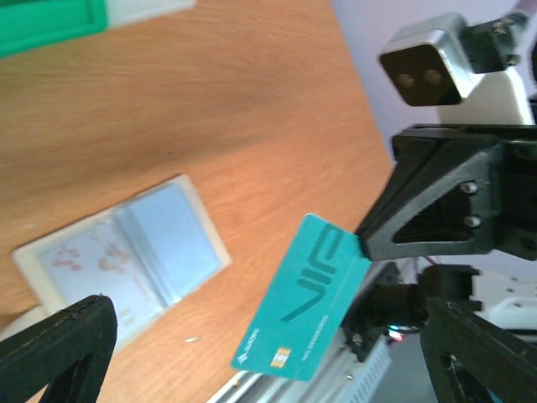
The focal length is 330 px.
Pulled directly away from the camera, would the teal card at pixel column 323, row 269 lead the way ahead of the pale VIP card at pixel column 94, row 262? No.
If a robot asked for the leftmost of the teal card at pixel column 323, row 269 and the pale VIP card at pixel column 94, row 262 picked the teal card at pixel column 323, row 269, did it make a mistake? Yes.
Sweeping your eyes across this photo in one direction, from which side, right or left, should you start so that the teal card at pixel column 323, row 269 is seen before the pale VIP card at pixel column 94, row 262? Right.
